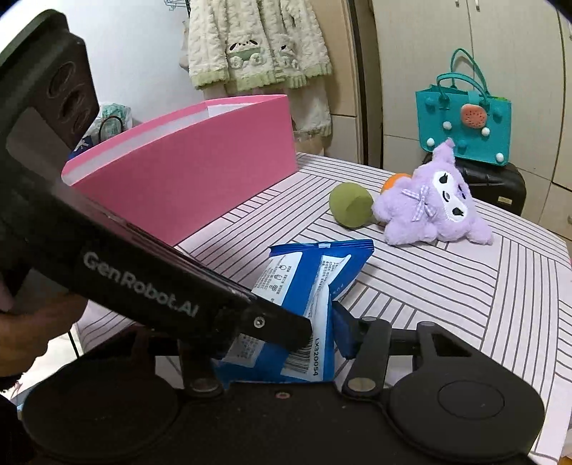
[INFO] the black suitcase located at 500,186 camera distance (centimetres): 53.0
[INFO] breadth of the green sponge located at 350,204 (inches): 1.5
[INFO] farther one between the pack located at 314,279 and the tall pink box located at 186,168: tall pink box
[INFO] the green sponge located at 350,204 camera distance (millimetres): 226
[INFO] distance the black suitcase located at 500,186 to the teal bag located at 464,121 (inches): 7.9
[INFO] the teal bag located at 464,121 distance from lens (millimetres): 525
